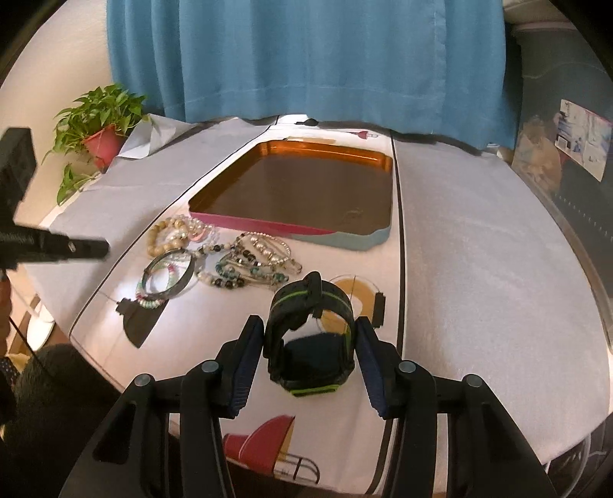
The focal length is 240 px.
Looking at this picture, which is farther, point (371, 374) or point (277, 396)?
point (277, 396)

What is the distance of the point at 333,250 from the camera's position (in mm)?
226

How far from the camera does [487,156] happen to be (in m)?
0.46

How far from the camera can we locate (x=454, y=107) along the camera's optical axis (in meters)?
0.39

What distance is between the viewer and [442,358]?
5.66 inches

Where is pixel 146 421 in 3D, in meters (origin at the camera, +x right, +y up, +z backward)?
(-0.050, -0.050, -0.046)

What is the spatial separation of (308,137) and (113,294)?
0.48 meters

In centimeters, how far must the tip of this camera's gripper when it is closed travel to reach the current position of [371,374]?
5.2

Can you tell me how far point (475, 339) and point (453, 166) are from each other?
37.8cm

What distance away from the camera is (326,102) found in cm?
47.2

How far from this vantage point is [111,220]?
300 millimetres

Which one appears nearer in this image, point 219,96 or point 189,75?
point 189,75

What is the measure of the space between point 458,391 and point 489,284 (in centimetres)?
18.1

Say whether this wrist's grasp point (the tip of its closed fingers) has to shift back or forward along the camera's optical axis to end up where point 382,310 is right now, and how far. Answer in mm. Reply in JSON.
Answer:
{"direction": "forward", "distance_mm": 49}

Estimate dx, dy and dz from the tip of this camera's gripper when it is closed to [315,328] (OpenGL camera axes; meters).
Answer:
(0.005, -0.015, -0.041)

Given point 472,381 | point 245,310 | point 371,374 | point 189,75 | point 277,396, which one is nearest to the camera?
point 472,381

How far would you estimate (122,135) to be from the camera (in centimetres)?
48.9

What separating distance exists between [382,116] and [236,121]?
1.445 ft

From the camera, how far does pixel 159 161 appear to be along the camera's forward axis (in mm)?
469

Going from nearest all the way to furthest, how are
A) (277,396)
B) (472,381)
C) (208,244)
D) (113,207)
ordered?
(472,381)
(277,396)
(208,244)
(113,207)

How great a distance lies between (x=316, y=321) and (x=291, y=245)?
0.287ft

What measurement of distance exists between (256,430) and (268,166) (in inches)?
14.58

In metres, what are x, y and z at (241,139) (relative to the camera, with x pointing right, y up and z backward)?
(-0.158, 0.289, -0.505)

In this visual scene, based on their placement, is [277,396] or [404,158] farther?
[404,158]

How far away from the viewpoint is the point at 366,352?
3.72 inches

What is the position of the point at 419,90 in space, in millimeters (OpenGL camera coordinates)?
(239, 359, -364)

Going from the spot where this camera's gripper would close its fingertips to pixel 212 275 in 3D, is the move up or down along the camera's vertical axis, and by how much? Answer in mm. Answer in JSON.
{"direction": "up", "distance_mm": 21}
